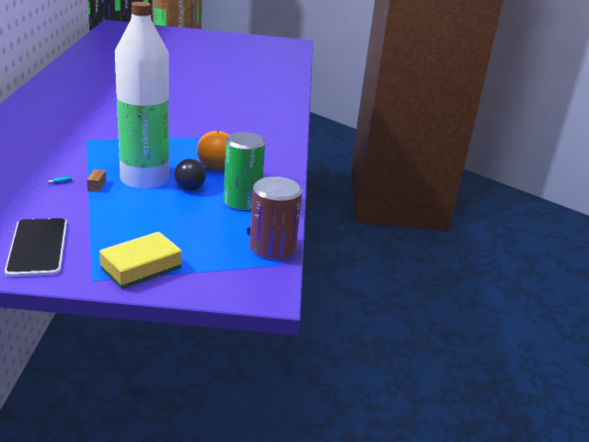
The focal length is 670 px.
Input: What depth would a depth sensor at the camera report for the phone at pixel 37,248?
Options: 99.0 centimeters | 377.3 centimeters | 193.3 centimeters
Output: 99.0 centimeters
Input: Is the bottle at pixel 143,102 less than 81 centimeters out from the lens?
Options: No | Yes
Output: No
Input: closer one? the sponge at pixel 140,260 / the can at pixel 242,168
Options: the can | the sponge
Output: the sponge
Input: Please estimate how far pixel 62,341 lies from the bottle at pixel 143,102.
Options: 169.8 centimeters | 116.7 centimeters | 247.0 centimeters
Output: 116.7 centimeters
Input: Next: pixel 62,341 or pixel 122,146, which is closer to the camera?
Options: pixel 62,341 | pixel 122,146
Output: pixel 122,146
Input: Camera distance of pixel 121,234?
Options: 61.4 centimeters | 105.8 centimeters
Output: 105.8 centimeters
